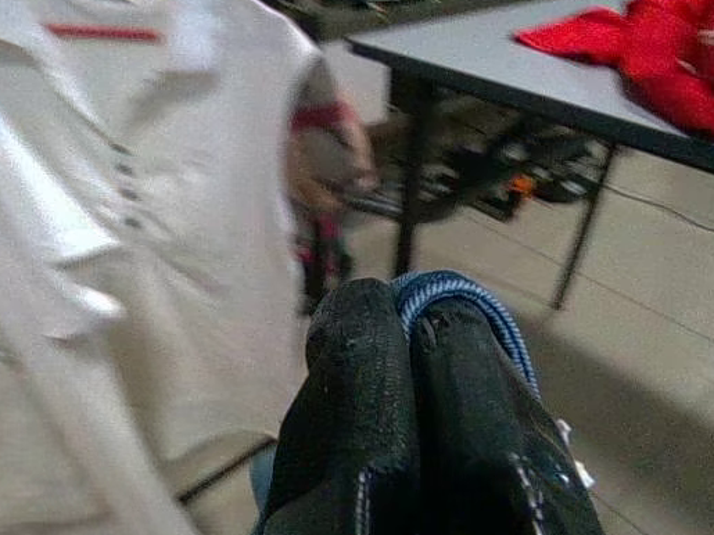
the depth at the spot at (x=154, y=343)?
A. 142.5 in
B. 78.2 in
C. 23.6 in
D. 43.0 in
C
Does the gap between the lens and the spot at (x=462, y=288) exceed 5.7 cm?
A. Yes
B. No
A
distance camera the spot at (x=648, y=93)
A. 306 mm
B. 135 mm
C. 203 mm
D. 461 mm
D
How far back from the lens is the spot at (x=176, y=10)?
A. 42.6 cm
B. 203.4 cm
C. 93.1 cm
A
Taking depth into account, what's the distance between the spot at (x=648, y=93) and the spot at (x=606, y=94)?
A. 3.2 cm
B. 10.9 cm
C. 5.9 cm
A
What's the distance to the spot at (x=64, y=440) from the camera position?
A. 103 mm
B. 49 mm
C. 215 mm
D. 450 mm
D
